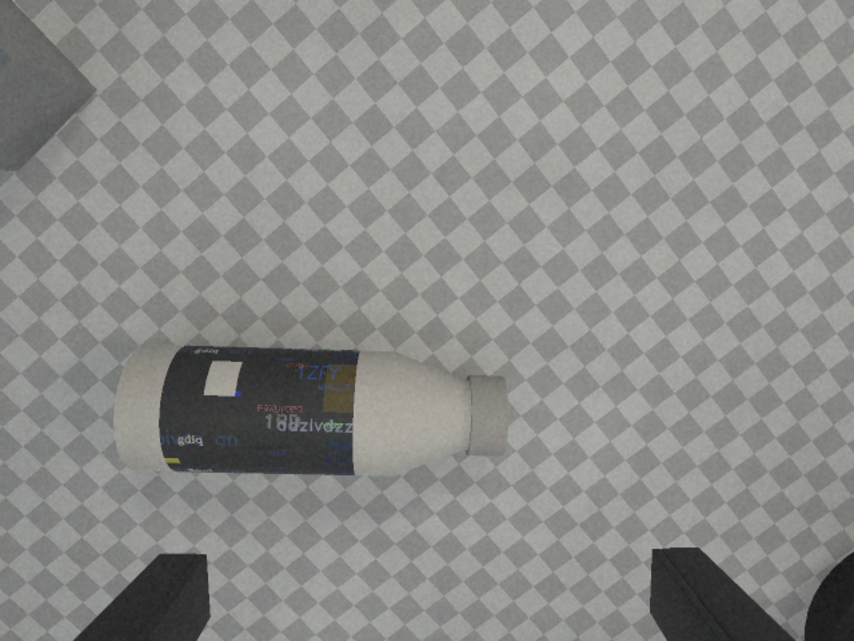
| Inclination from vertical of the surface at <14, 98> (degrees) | 0 |
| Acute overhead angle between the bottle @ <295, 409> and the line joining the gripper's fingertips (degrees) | 3 |
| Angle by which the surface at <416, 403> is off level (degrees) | 36 |
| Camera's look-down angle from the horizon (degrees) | 79 |
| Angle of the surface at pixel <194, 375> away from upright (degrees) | 42 |
